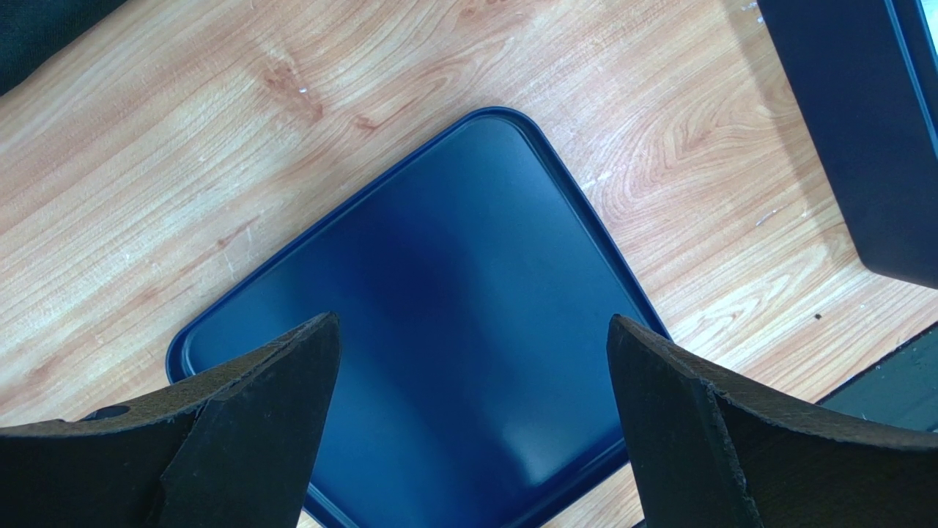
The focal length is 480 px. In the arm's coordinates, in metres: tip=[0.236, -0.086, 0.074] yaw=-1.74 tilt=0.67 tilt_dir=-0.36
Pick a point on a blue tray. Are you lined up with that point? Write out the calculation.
Blue tray: pixel (464, 266)
Spot straight below the gripper: (452, 279)
Gap right in the image ≈ 0.005 m
Gap up in the image ≈ 0.005 m
Image right, in the arm's axes = (cos(yaw), sin(yaw)) = (cos(-1.74), sin(-1.74)) = (-0.168, -0.986)
Image up, in the arm's axes = (-sin(yaw), cos(yaw)) = (0.986, -0.168)
Move = gap right × image right + gap up × image up = 0.005 × (-0.168, -0.986) + 0.005 × (0.986, -0.168) = (0.004, -0.006) m
Goal = tip + move = (0.236, -0.086) + (0.004, -0.006) = (0.240, -0.092) m
Length of the move = √(0.004² + (-0.006)²) = 0.007 m
Lined up (within 0.02 m)? 0.007 < 0.02, so yes
